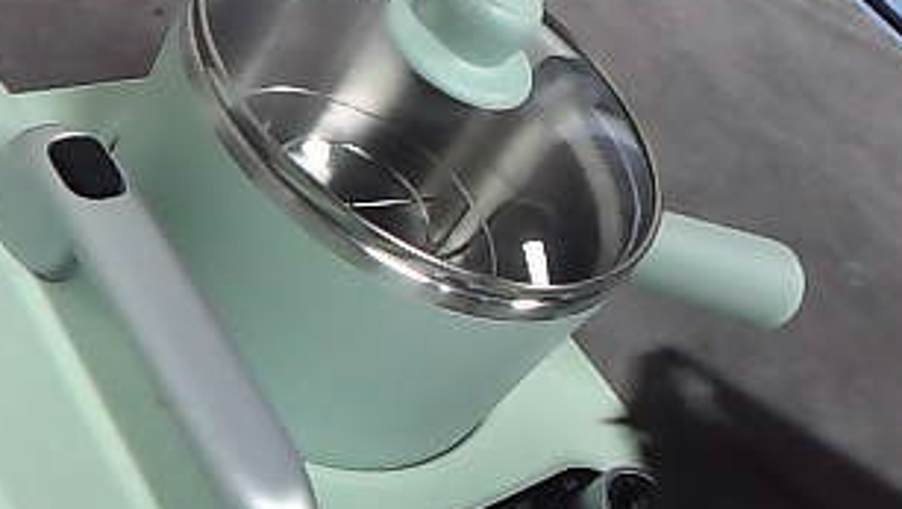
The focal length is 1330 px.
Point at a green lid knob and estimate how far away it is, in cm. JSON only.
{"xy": [462, 30], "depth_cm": 37.4}
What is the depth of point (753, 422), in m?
0.102
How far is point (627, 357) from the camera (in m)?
0.581
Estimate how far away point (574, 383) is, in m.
0.471
